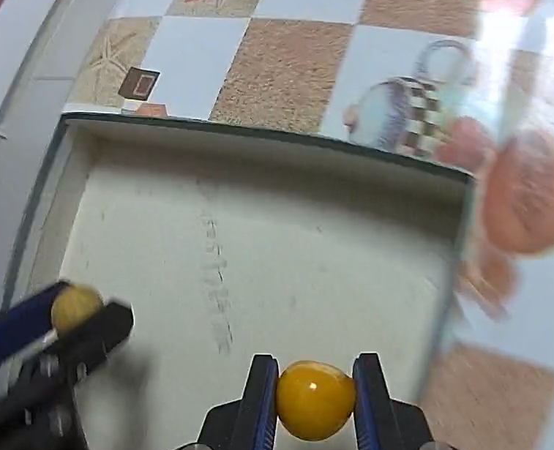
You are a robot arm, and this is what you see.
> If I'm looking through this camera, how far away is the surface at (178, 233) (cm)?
21.0 cm
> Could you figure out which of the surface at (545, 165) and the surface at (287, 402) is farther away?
the surface at (545, 165)
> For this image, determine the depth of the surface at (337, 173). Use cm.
18.0 cm
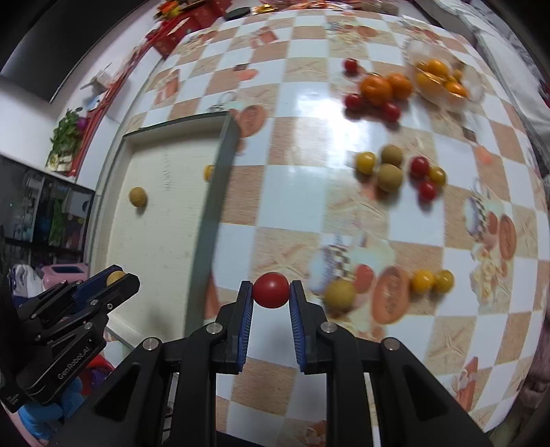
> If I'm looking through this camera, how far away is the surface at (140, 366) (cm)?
4.9 cm
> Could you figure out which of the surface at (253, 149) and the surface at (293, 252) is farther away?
the surface at (253, 149)
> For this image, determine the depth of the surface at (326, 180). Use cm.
19.3 cm
